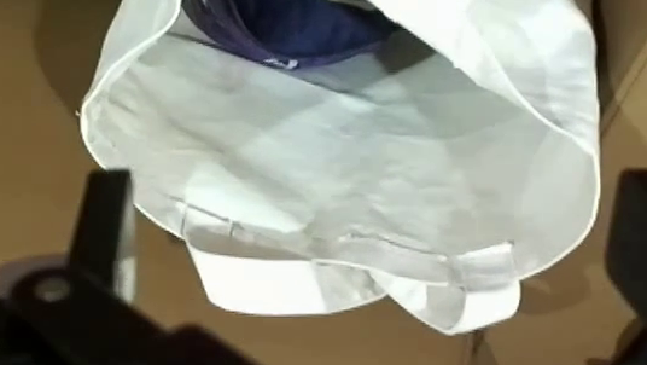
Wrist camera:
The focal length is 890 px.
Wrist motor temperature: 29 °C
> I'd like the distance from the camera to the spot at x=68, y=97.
~636 mm
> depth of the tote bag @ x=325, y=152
~647 mm
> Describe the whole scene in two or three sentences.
An open white fabric bag with a strap handle lies on a brownish surface, seen from above. Something dark blue made of cloth is inside it near the top of the view. Dark, blurry gripper parts show at the left and right edges.
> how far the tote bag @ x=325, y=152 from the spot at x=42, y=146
~202 mm
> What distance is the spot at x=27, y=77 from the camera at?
~639 mm
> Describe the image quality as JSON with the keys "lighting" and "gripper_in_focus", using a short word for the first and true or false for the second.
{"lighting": "bright", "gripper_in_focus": false}
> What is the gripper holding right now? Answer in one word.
Nothing
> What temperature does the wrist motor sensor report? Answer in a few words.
29 °C
